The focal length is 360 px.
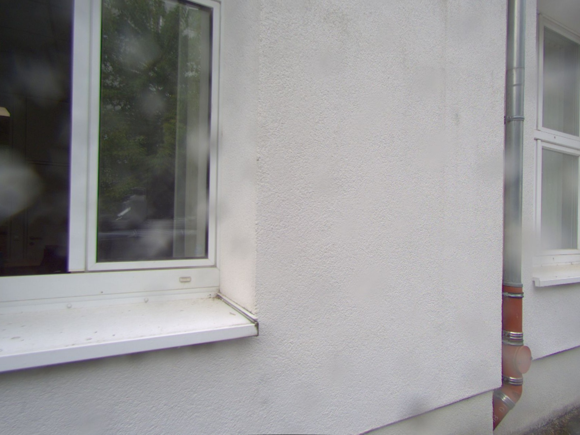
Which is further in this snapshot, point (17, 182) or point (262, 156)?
point (17, 182)

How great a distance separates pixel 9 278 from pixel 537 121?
19.0 feet

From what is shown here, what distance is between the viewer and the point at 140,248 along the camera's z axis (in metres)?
5.54

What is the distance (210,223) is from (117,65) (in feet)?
2.42

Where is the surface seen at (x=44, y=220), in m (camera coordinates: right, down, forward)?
(-3.62, 0.05, 5.26)

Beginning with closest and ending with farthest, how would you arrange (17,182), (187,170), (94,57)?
(94,57) < (187,170) < (17,182)

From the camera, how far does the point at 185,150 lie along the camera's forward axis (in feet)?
6.70

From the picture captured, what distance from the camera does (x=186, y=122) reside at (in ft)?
6.73

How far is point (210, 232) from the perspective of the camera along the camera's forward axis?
1478 millimetres

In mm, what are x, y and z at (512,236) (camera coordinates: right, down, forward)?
(1466, 120, 2348)

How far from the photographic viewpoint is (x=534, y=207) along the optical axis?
3.86m

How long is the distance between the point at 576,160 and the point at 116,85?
434 centimetres

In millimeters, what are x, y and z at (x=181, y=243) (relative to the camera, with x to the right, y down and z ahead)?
(-641, 147, 2106)

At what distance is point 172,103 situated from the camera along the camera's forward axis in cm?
216

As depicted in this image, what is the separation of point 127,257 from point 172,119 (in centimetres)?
392

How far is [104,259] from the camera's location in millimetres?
5667

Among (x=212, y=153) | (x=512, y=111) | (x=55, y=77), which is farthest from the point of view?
(x=512, y=111)

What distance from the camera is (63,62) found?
137 centimetres

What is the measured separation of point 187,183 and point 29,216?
14.9 feet

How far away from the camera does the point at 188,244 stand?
1.99 metres

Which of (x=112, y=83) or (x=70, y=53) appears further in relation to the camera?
(x=112, y=83)

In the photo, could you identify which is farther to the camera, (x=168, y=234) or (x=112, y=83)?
(x=168, y=234)

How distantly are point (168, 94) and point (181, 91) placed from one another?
11cm
